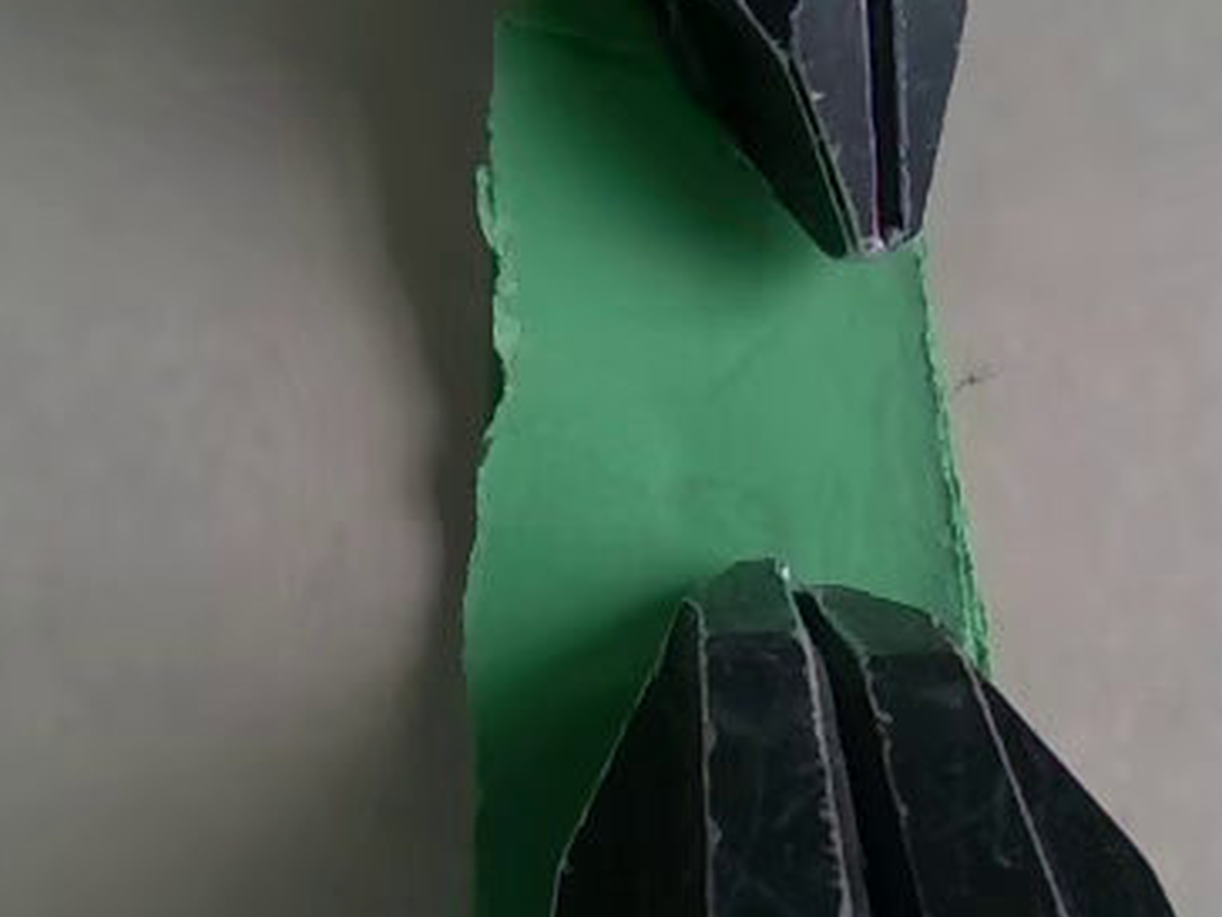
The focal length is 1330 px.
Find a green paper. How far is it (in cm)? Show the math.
Pixel: (720, 398)
Endpoints: (505, 386), (938, 386)
Apparent span = 938 - 505 = 433 px
Physical span ≈ 3.8 cm
Distance = focal length · physical span / apparent span = 1330 · 3.8 / 433 = 11.7 cm
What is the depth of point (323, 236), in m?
0.118
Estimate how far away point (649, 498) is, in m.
0.111
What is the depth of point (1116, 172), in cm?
12.8
